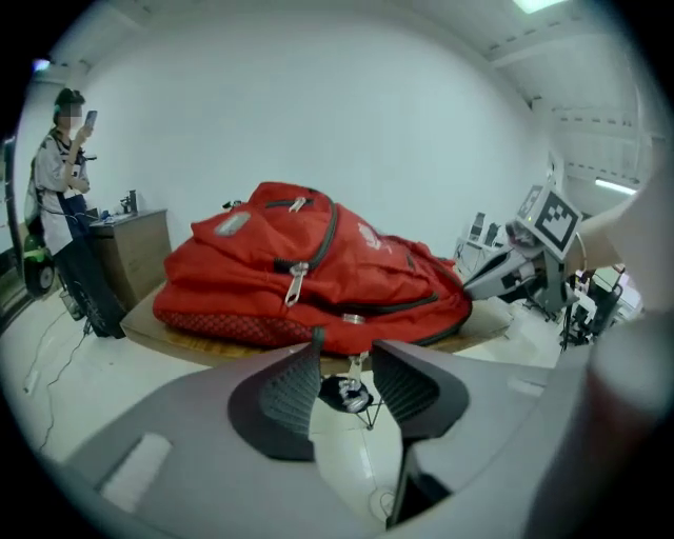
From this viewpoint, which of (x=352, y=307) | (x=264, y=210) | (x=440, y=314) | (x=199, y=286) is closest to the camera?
(x=199, y=286)

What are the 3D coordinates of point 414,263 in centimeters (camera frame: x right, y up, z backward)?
(11.9, 0.8, -23.8)

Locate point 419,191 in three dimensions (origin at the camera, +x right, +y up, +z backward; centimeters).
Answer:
(58.4, 56.5, -101.7)

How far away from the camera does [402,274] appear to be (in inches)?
8.21

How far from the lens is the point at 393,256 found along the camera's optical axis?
0.220 meters

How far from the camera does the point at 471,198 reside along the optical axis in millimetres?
1089

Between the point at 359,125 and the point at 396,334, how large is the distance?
114.0 centimetres

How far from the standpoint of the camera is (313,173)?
0.882 m

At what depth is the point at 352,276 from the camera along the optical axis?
0.171 meters

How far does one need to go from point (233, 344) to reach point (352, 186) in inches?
40.86

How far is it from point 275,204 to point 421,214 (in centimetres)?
116.9

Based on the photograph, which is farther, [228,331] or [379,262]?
[379,262]

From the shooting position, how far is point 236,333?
120 millimetres

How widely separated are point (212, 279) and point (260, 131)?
108.9 cm

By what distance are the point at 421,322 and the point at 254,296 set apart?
18.6 cm

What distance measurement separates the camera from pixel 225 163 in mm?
760

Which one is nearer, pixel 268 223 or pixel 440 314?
pixel 268 223

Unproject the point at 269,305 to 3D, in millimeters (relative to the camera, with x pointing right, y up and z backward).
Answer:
(-59, -32, -127)

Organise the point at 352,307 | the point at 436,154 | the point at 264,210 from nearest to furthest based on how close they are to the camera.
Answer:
the point at 352,307
the point at 264,210
the point at 436,154

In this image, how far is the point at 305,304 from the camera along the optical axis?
0.473 feet

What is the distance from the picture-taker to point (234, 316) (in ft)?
0.392

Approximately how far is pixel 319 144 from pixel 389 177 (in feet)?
1.611

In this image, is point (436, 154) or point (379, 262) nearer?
point (379, 262)
